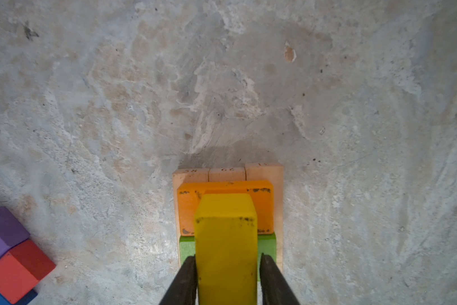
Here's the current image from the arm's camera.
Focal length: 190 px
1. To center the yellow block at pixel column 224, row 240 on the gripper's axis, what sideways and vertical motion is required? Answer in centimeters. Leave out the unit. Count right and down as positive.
-0.1, -2.1
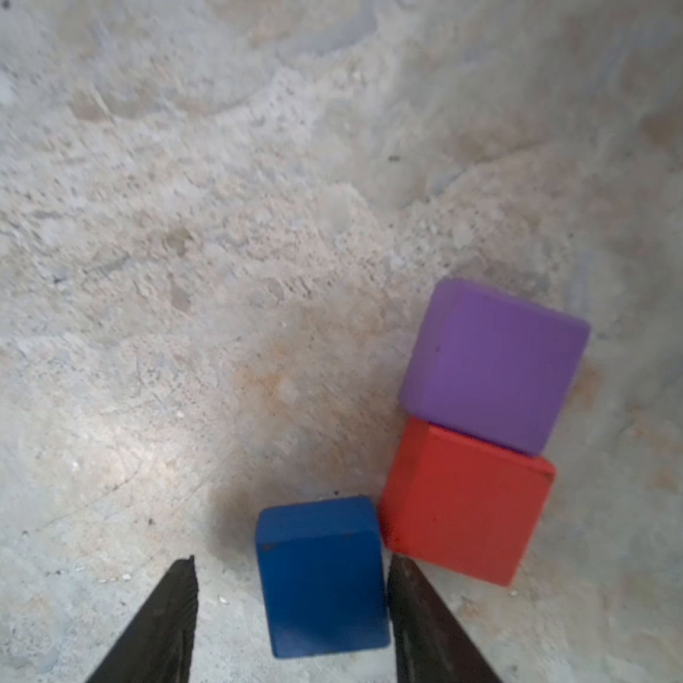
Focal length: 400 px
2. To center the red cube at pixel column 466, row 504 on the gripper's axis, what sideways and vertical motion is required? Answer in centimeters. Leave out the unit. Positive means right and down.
+4.1, -1.9
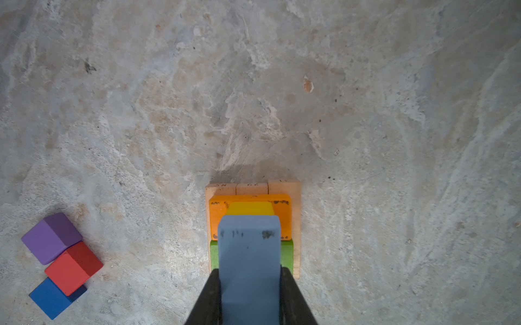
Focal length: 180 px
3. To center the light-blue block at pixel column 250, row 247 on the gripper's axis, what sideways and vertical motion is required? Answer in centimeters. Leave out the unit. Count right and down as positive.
+0.0, -2.2
